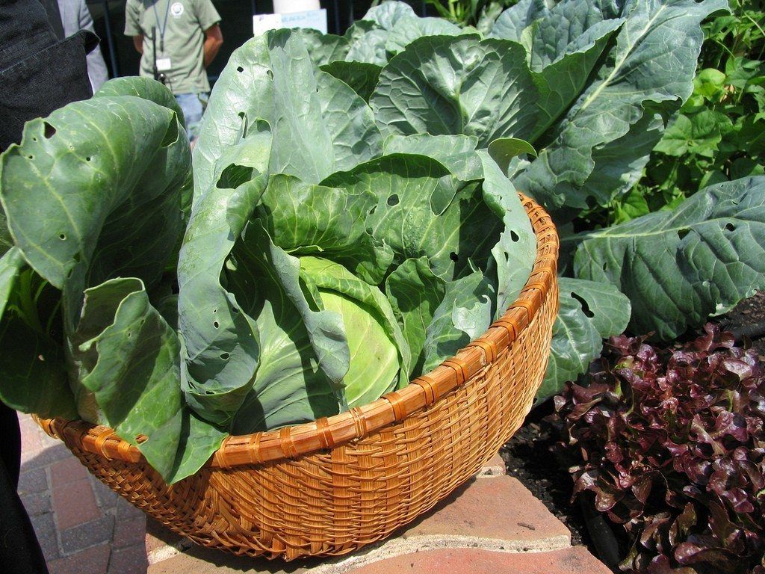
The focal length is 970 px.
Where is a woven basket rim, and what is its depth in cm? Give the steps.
Position in the image: (372, 411)
Edge pixels: (85, 449), (555, 304)
Span in pixels = √((555 − 85)² + (449 − 304)²) = 492 px
True span ≈ 42.1 cm
Distance = focal length × true span / span in pixels = 970 × 42.1 / 492 = 83.0 cm
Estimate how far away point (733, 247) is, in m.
1.12
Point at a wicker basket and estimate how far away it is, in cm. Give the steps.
Position in the image: (352, 446)
Edge pixels: (164, 522), (543, 365)
Span in pixels = √((543 − 164)² + (522 − 365)²) = 410 px
True span ≈ 36.6 cm
Distance = focal length × true span / span in pixels = 970 × 36.6 / 410 = 86.6 cm
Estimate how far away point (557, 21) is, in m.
1.29
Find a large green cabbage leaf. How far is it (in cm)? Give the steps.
Position in the image: (582, 329)
Edge pixels: (539, 401), (606, 283)
Span in pixels = √((606 − 539)² + (401 − 283)²) = 136 px
True span ≈ 16.8 cm
Distance = focal length × true span / span in pixels = 970 × 16.8 / 136 = 119.8 cm
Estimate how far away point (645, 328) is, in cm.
123.9
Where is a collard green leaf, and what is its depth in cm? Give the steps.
Position in the image: (203, 289)
Edge pixels: (205, 418), (240, 133)
Span in pixels = √((240 − 205)² + (418 − 133)²) = 287 px
True span ≈ 24.1 cm
Distance = focal length × true span / span in pixels = 970 × 24.1 / 287 = 81.5 cm
